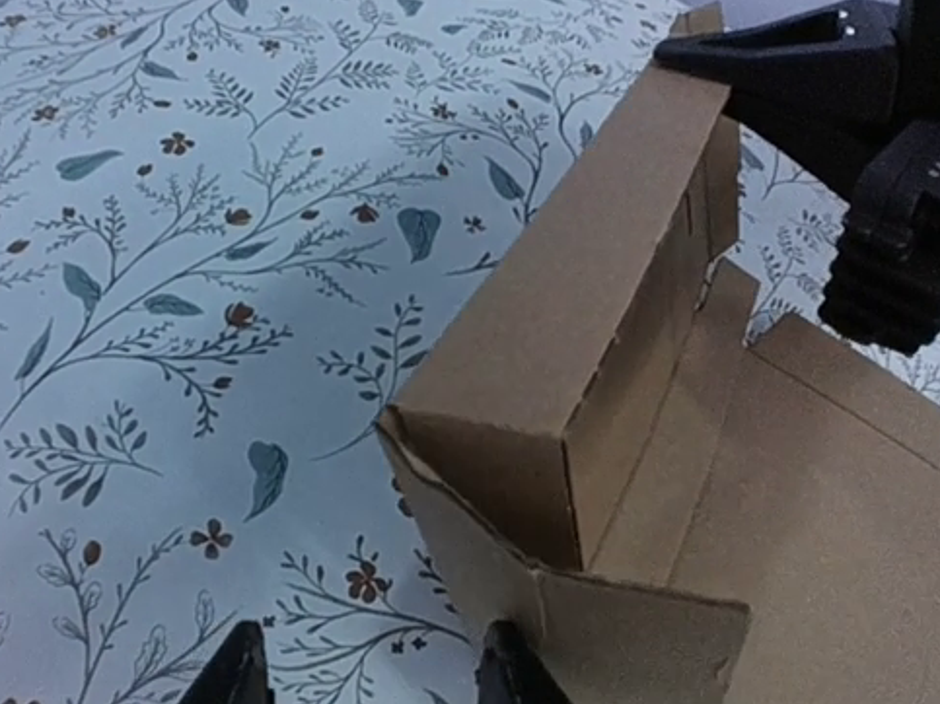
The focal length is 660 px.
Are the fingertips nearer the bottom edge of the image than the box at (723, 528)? Yes.
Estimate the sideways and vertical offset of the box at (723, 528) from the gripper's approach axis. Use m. 0.127 m to the right; 0.073 m down.
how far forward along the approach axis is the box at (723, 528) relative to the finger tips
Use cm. ~9.7 cm.
